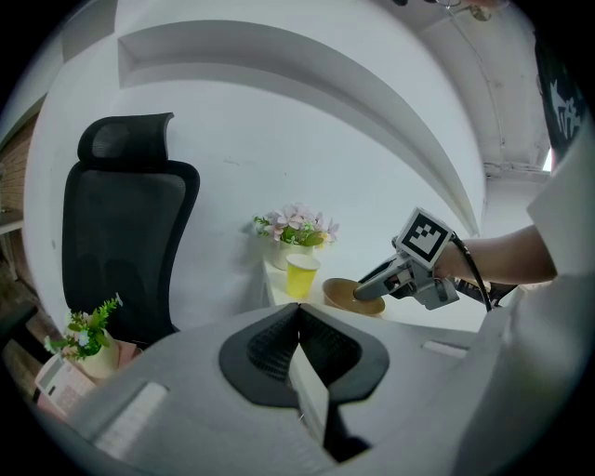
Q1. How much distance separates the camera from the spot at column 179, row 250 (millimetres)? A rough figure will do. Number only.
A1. 375

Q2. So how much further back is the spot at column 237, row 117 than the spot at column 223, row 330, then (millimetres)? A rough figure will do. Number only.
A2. 274

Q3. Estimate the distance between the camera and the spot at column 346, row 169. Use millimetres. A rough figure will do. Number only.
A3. 503

